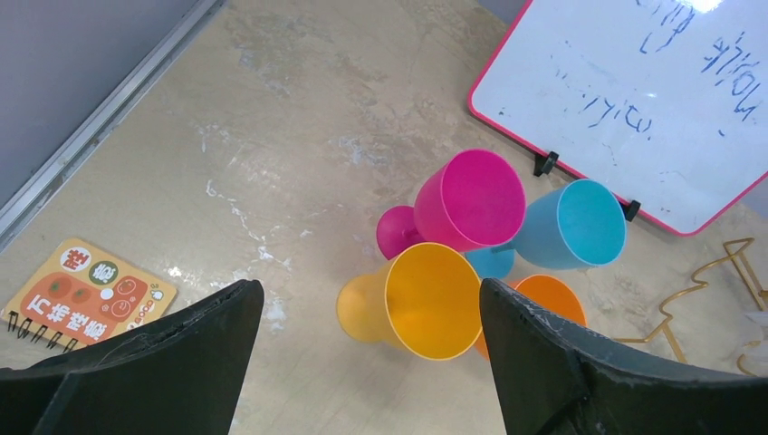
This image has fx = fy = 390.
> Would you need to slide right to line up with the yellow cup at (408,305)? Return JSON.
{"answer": true}
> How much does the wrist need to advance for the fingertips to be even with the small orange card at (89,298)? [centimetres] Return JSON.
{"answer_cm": 9.6}
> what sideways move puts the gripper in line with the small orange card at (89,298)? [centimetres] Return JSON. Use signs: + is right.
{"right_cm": -25.6}
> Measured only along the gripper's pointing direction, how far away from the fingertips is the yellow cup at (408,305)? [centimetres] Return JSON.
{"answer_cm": 11.1}
